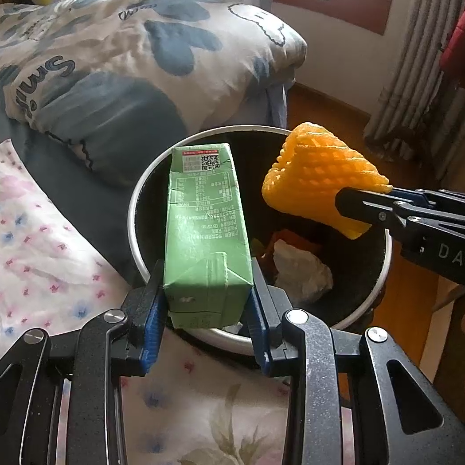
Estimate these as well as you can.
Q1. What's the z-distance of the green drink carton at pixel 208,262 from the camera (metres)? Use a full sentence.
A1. The distance from the camera to the green drink carton at pixel 208,262 is 0.096 metres.

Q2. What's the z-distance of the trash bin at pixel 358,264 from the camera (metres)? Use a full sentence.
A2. The distance from the camera to the trash bin at pixel 358,264 is 0.195 metres.

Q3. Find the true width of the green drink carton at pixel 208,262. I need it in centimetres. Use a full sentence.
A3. The real-world width of the green drink carton at pixel 208,262 is close to 3.2 centimetres.

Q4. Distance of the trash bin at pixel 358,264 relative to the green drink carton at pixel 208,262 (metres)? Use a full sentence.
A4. The segment joining the green drink carton at pixel 208,262 and the trash bin at pixel 358,264 has a length of 0.163 metres.

